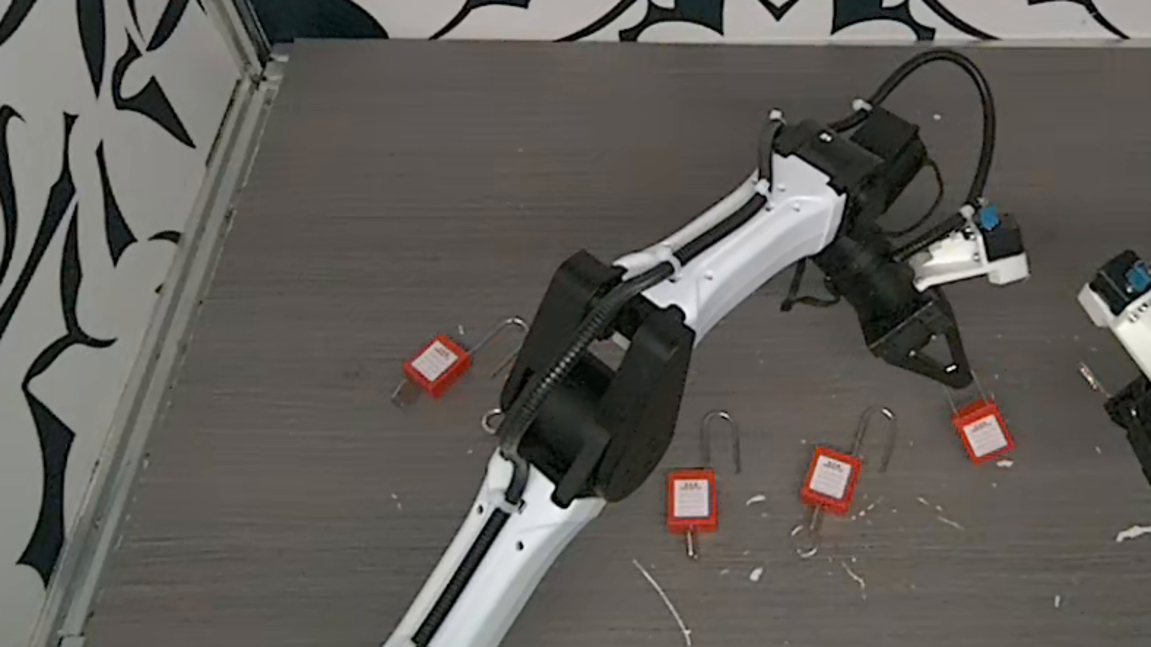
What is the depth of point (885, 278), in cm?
86.2
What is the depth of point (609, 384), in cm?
63.4
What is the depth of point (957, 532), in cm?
89.9
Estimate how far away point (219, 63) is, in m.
1.259
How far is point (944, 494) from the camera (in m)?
0.918
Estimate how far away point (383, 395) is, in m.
0.953
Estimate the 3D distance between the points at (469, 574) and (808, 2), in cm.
77.1
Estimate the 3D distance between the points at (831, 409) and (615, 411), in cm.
37.1
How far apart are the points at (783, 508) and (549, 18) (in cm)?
62.4
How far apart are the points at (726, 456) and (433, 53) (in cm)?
61.1
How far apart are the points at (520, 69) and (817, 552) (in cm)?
63.2
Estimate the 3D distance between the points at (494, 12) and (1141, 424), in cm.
83.2
